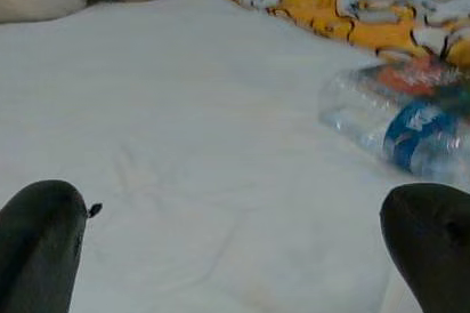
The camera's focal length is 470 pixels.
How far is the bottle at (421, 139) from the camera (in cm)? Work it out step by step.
True size: about 6.4 cm
Opposite edges: (406, 170), (437, 107)
Apparent size = sqrt((437 - 406)^2 + (170 - 107)^2) = 70 px
Distance from the camera = focal length * true size / apparent size = 470 * 6.4 / 70 = 43.0 cm
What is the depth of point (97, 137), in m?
0.55
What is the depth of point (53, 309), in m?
0.08
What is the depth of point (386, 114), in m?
0.51
